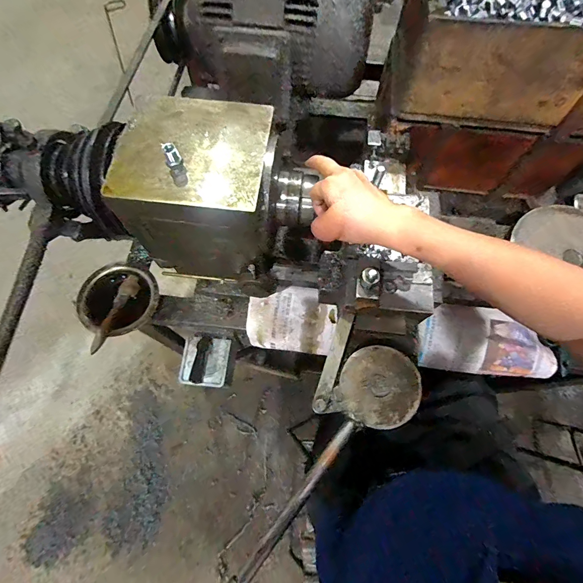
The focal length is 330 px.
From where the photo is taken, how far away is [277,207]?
16.84 inches

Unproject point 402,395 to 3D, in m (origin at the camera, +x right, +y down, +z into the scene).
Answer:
(0.138, 0.130, 0.415)

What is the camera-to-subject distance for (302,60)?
570 millimetres

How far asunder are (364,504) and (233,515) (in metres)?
0.87

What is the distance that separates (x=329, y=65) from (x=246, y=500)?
1.26 metres

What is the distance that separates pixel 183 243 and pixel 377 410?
0.42 meters

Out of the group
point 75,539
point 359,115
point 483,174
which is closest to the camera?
point 483,174

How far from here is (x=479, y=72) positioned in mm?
480

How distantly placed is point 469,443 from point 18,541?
1.36 metres

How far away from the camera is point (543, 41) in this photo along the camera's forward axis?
16.71 inches

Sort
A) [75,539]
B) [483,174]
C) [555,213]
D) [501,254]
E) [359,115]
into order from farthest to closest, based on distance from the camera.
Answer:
[75,539] → [359,115] → [483,174] → [555,213] → [501,254]

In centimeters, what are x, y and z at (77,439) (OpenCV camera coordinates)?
(-78.2, 54.1, 122.0)

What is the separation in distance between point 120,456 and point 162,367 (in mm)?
339

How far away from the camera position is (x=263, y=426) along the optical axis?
121.7 centimetres

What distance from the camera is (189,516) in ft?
3.73

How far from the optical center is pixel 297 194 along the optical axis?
424mm

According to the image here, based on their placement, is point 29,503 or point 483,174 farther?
point 29,503

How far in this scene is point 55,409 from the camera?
1.22 m

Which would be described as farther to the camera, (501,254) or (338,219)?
(338,219)

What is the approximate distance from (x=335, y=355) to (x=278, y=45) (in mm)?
476

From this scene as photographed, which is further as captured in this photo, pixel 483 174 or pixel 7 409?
pixel 7 409

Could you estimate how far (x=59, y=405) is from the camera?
1230mm

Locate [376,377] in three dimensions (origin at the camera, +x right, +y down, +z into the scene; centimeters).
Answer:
(10.7, 10.8, 42.2)
